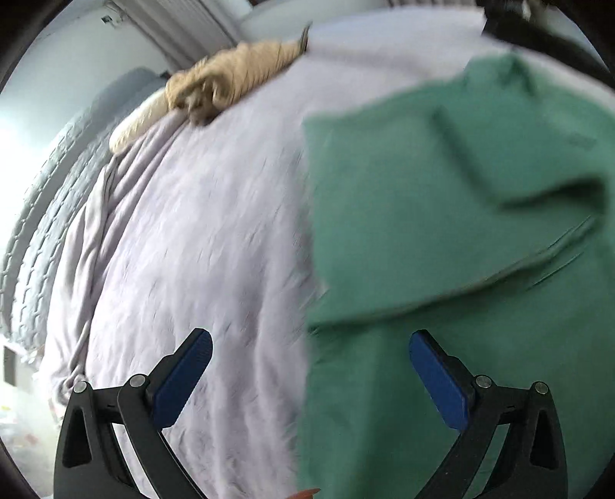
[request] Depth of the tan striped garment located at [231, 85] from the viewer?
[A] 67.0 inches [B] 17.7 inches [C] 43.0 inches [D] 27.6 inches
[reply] [B] 17.7 inches
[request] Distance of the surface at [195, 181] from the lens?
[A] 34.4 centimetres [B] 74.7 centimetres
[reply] [A] 34.4 centimetres
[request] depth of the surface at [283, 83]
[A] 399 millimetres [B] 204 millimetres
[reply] [A] 399 millimetres
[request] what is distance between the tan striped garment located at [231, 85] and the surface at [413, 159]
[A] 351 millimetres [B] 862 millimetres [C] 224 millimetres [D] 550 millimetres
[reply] [D] 550 millimetres
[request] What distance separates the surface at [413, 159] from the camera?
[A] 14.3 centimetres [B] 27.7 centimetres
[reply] [A] 14.3 centimetres
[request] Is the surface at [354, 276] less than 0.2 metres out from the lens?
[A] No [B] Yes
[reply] [B] Yes
